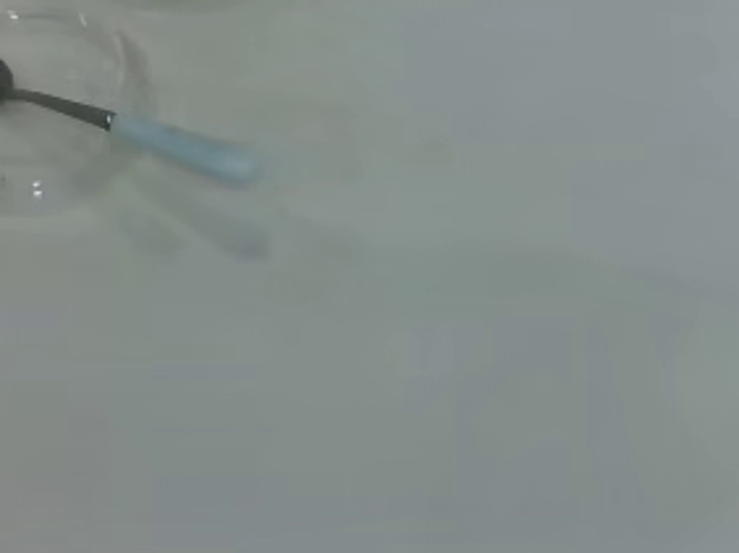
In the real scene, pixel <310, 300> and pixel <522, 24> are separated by 14.3 centimeters, point to point.
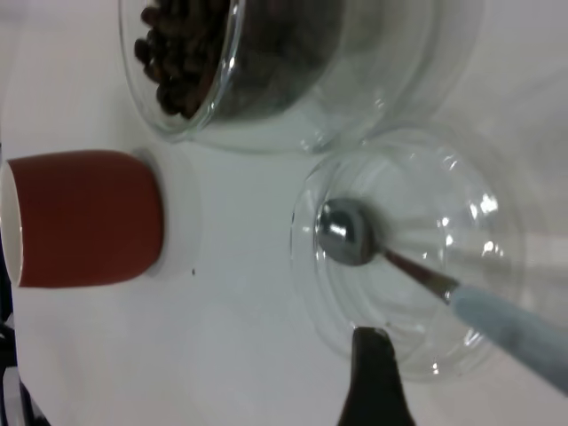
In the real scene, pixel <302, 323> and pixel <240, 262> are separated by 5.7 centimeters, point to point.
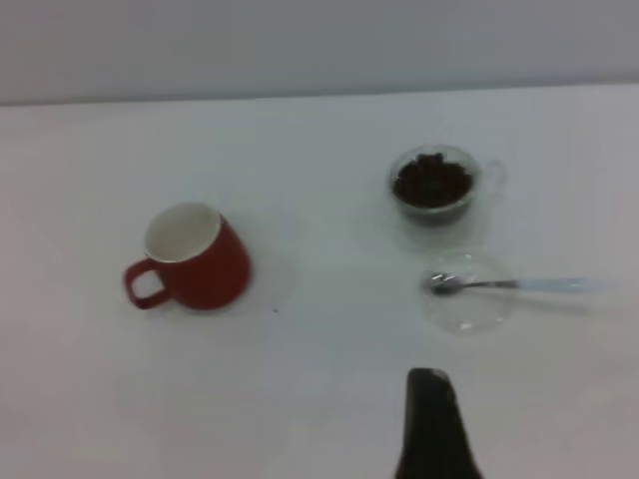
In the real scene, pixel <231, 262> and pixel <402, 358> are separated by 18.8 centimeters, point to point.
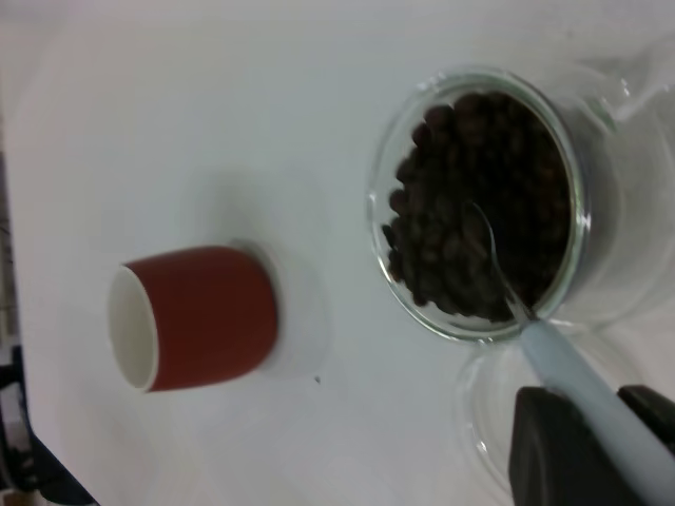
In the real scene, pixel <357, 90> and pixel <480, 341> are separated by 17.9 centimeters, point to point.
